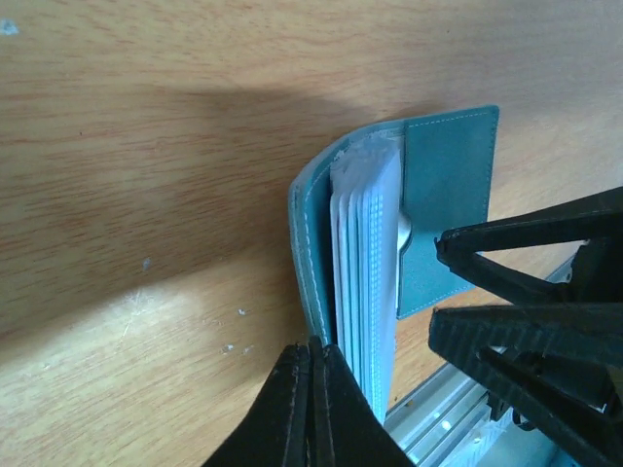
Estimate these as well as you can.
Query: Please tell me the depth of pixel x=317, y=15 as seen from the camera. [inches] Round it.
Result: 5 inches
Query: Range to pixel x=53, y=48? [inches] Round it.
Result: 3 inches
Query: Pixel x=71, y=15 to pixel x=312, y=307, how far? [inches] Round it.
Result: 4 inches
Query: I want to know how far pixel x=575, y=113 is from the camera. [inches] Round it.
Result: 12 inches
